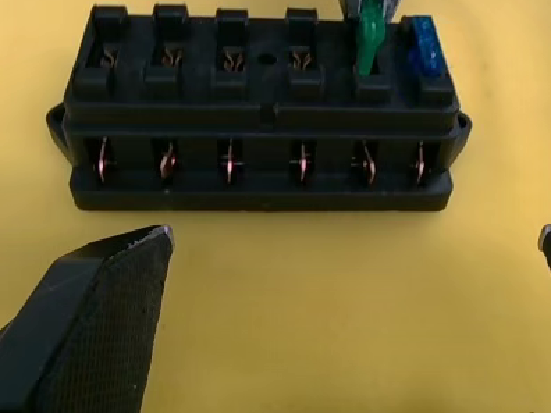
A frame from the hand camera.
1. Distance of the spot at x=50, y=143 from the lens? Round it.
approx. 15 cm
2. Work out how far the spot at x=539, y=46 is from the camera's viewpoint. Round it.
approx. 18 cm
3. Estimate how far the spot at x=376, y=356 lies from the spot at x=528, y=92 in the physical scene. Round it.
approx. 10 cm
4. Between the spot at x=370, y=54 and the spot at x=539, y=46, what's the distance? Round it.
approx. 9 cm
